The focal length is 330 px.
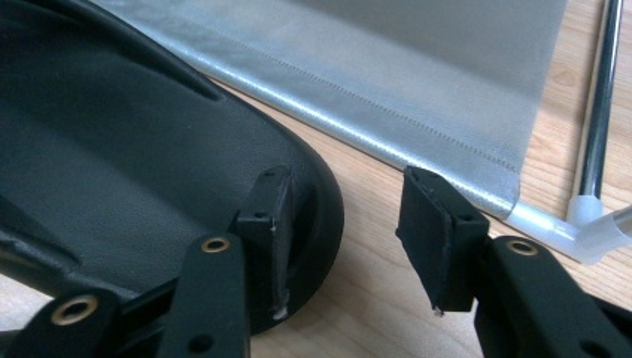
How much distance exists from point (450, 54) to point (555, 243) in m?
0.12

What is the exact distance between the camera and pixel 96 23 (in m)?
0.17

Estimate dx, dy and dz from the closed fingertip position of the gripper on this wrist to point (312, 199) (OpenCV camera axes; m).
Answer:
(-0.010, 0.001, 0.004)

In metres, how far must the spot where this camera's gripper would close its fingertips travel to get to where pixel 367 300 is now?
0.04

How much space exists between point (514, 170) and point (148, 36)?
0.670 feet

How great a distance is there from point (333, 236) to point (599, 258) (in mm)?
108

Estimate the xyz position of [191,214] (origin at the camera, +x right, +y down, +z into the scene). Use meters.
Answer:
(-0.043, 0.012, 0.112)

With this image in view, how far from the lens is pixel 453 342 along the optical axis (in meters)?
0.12

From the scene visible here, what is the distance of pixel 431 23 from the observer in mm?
204

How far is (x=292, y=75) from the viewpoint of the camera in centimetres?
17.4

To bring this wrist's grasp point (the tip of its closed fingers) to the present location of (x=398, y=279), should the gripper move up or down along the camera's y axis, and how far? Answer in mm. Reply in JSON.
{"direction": "down", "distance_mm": 33}

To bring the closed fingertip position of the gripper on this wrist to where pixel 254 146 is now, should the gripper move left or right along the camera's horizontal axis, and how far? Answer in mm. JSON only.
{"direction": "left", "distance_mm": 35}

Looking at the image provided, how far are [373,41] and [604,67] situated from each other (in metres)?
0.14

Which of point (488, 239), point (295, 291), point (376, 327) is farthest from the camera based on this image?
point (376, 327)

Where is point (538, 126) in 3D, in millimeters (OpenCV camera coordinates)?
(117, -27, 168)

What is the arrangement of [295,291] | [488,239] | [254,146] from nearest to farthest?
1. [488,239]
2. [295,291]
3. [254,146]

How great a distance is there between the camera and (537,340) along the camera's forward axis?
0.05 meters

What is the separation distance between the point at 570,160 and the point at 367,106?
0.339 ft

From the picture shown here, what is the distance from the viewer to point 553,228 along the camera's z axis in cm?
12.9

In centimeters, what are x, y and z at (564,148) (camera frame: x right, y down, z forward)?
(12.5, -1.5, 16.2)

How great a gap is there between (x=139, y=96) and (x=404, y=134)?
0.423ft

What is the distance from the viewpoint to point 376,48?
0.19m

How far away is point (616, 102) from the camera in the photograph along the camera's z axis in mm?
181

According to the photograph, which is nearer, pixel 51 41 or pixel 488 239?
pixel 488 239

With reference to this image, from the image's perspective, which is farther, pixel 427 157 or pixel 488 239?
pixel 427 157

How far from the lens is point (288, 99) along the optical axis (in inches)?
6.35

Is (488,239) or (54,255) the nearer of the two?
(488,239)
